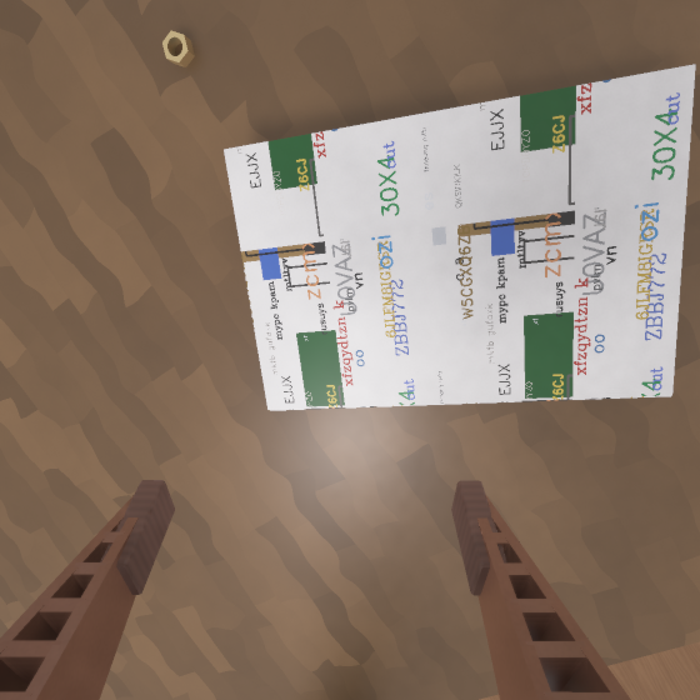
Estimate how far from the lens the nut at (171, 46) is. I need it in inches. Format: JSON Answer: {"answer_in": 8.6}
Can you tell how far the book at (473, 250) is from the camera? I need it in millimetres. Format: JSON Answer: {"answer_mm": 192}
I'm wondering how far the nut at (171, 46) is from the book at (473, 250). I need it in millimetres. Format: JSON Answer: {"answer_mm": 188}
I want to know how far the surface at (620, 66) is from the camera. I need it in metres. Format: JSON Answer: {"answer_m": 0.187}
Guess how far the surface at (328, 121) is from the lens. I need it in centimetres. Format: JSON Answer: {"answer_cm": 21.5}
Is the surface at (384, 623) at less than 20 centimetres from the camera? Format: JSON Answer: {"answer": false}
